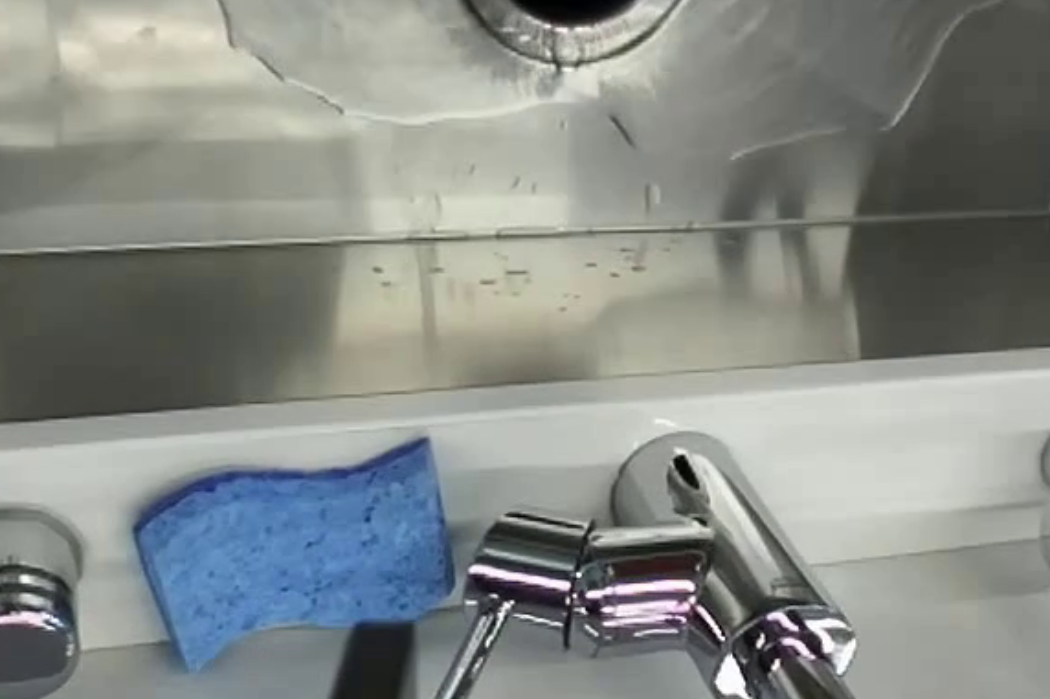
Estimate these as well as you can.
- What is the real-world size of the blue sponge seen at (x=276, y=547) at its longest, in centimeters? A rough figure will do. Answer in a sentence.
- Tip to tip, the blue sponge seen at (x=276, y=547) measures about 11 centimeters.
